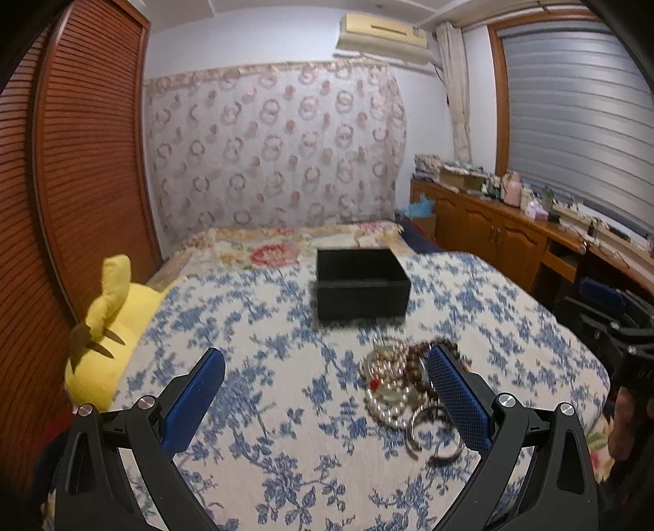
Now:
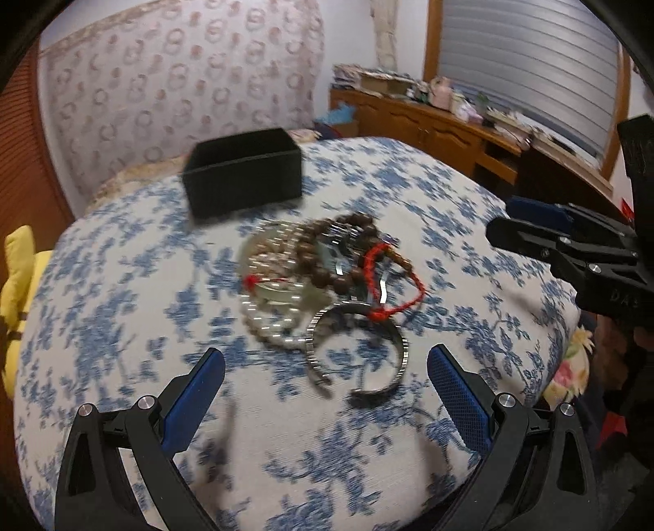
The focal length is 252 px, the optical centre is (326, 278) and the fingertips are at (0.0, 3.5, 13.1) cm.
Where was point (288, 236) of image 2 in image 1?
[399, 353]
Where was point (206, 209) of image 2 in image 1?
[330, 315]
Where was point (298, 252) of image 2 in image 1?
[408, 368]
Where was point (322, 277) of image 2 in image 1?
[423, 387]
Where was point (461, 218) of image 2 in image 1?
[518, 339]
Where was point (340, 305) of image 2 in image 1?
[431, 406]
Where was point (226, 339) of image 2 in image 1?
[352, 417]
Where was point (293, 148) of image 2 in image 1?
[404, 277]
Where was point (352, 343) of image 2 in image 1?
[434, 429]
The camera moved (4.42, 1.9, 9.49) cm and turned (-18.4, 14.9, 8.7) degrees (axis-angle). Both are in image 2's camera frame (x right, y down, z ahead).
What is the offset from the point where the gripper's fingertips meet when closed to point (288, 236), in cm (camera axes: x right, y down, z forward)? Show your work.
In image 1: (399, 353)
Lens distortion: too large to triangulate
Estimated depth ≈ 19.3 cm
Right of the camera = (x − centre x) × depth / focal length = (288 − 326) × 19.3 / 252 = -2.9 cm
Down from the camera = (y − centre y) × depth / focal length = (236 − 278) × 19.3 / 252 = -3.2 cm
Offset = (right, down, depth) − fingertips = (-2.9, -3.2, 19.3) − (0.0, 3.5, 13.1) = (-2.9, -6.7, 6.2) cm
Between the fingers? no
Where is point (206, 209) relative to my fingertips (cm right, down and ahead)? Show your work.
In image 1: (330, 315)
Lens distortion: too large to triangulate
Estimated depth ≈ 23.9 cm
Right of the camera ≈ -12.8 cm
Down from the camera ≈ -7.3 cm
Offset = (right, down, depth) − fingertips = (-12.8, -7.3, 23.9) − (0.0, 3.5, 13.1) = (-12.8, -10.8, 10.8) cm
Between the fingers? no
